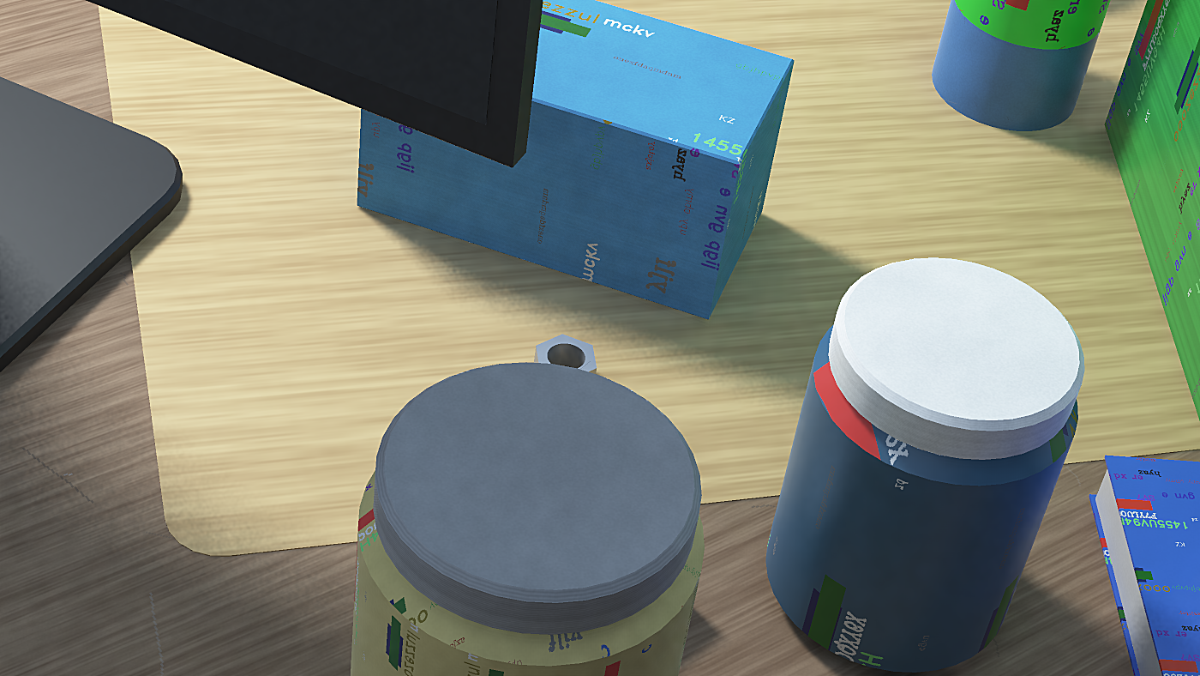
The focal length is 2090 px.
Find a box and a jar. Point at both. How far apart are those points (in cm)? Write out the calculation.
Box: pixel (607, 158), depth ~ 70.2 cm
Jar: pixel (527, 532), depth ~ 47.1 cm
Gap in the image plane ~ 10.6 cm
Depth gap = 70.2 - 47.1 = 23.1 cm
Total distance = sqrt(gap in the image plane**2 + depth gap**2) = sqrt(10.6**2 + 23.1**2) = 25.4 cm
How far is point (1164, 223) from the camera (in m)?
0.769
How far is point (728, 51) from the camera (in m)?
0.731
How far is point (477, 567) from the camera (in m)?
0.462
